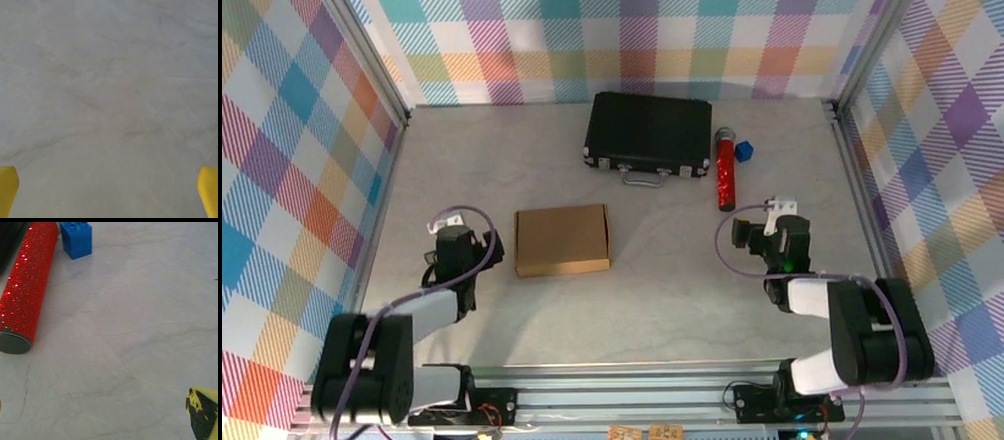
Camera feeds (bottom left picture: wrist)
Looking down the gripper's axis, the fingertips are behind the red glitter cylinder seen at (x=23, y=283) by 11cm.
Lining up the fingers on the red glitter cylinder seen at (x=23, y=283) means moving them 7cm left and 3cm up.
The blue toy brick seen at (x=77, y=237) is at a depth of 24cm.
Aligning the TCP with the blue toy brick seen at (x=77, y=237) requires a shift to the left.
